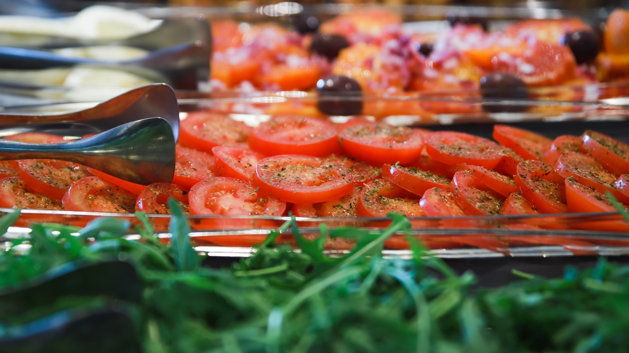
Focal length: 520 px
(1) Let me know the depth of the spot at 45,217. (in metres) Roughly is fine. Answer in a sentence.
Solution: From where the picture was taken, the spot at 45,217 is about 0.25 meters away.
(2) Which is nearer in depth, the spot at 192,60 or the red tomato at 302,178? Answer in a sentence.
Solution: In this photo, of the spot at 192,60 and the red tomato at 302,178, the one closer to the camera is the red tomato at 302,178.
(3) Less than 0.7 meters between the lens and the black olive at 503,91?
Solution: Yes.
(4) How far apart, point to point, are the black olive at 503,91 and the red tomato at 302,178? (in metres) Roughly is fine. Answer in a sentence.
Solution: The estimated distance from the red tomato at 302,178 to the black olive at 503,91 is 0.20 meters.
